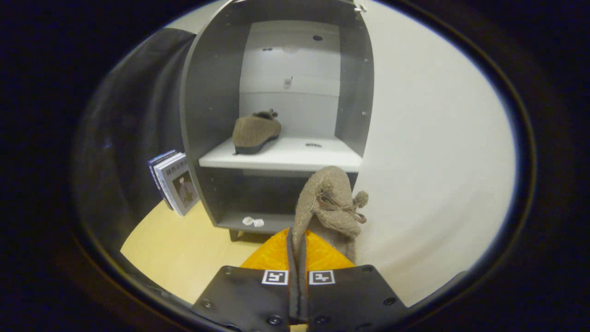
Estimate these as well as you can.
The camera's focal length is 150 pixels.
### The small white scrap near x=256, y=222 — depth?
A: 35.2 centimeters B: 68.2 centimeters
A

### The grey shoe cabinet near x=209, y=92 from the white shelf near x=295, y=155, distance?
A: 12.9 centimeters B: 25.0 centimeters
B

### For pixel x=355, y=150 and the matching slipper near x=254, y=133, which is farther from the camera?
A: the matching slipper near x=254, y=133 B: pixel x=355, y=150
B

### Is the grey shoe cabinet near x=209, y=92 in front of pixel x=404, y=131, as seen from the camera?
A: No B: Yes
A

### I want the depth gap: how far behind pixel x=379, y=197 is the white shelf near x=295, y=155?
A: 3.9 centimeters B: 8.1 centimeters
B

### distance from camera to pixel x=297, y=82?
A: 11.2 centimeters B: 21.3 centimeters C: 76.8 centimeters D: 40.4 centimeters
D

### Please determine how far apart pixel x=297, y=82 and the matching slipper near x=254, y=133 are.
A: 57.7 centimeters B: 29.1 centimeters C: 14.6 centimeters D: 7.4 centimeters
B

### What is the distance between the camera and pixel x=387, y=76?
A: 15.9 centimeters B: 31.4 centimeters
A

